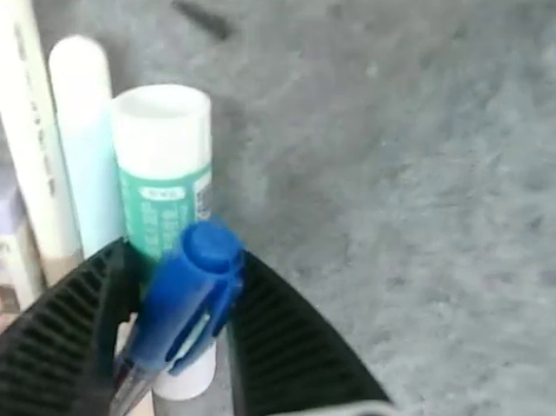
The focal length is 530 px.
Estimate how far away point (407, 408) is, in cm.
16.3
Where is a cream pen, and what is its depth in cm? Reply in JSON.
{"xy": [15, 64], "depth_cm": 10.0}
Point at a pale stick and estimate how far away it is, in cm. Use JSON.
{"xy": [86, 134], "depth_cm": 10.9}
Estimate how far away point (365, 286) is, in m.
0.137
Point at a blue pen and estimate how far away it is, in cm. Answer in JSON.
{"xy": [184, 304], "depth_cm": 10.2}
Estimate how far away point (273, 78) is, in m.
0.108
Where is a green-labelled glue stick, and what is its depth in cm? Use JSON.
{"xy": [165, 162], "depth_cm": 10.2}
